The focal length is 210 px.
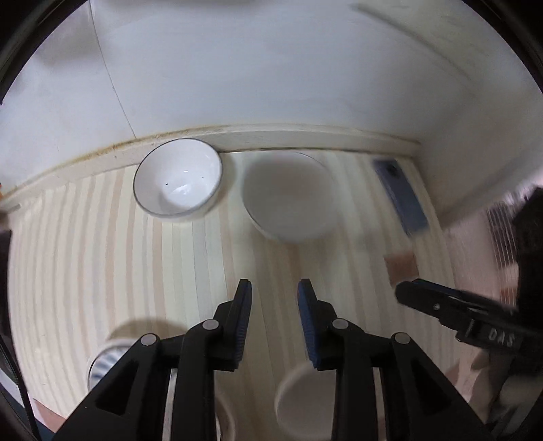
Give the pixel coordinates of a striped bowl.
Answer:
(102,363)

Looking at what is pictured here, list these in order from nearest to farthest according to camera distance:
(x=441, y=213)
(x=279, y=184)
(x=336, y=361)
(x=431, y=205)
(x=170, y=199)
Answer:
1. (x=336, y=361)
2. (x=170, y=199)
3. (x=279, y=184)
4. (x=431, y=205)
5. (x=441, y=213)

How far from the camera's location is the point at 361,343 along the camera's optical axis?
0.199ft

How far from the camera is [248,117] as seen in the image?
0.27 metres

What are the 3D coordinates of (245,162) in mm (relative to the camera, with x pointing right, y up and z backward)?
(-39, 98, -300)

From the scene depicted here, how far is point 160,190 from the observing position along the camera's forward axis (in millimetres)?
260

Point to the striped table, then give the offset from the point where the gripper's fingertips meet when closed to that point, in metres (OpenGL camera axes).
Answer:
(102, 254), offset (-0.241, -0.004, -0.090)

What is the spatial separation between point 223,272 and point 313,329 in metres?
0.19

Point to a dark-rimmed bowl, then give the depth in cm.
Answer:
(178, 178), 27.3 cm

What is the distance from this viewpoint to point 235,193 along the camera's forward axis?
0.922 ft

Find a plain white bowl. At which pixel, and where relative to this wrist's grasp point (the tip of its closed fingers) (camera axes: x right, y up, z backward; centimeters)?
(287, 197), offset (2.3, 7.8, -16.0)

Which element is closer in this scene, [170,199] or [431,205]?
[170,199]

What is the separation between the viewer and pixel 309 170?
309mm

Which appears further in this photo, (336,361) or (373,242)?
(373,242)

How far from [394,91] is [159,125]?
367mm

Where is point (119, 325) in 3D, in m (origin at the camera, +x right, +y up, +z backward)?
(-0.202, -0.130, -0.196)

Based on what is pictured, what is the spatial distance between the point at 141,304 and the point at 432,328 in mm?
470

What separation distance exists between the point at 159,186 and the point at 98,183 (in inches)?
5.12

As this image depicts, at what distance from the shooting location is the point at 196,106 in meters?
0.23

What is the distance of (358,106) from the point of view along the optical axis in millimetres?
272

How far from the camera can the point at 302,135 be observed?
30.8 cm
